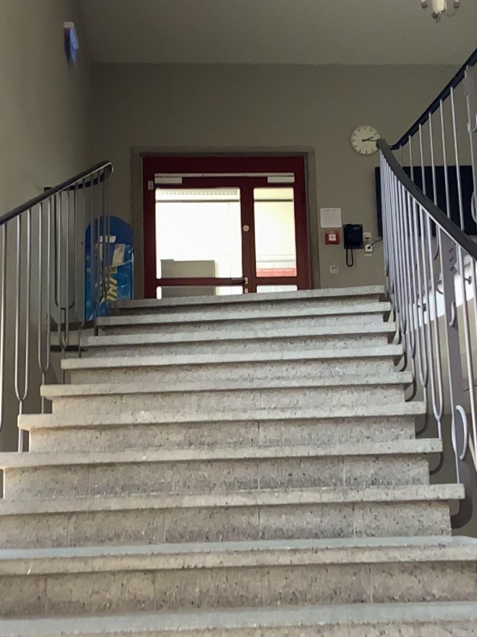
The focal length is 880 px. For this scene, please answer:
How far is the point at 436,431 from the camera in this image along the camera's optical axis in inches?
130

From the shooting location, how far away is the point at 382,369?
3988mm

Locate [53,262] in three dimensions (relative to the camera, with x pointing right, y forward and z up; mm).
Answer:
(-985, 4681, 297)

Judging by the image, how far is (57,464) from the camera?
3.13 m

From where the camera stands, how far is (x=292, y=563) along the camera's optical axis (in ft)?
8.11

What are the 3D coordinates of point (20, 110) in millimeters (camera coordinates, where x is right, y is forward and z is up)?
(-1195, 4862, 1140)

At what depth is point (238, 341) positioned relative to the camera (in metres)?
4.37

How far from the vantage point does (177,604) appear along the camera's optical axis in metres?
2.42

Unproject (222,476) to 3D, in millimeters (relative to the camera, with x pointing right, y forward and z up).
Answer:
(-56, 2994, -545)

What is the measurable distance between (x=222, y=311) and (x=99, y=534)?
87.7 inches

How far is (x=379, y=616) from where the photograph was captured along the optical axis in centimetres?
217

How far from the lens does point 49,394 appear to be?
3.80m

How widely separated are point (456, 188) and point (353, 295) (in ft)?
2.82

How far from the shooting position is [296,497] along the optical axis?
9.29 ft
